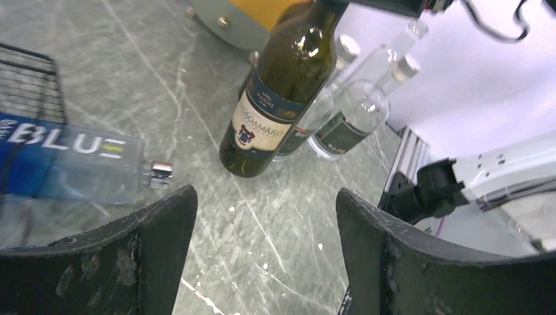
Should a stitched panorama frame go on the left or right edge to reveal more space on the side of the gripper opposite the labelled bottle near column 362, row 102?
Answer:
left
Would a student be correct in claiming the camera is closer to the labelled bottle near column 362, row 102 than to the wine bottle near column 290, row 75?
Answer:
no
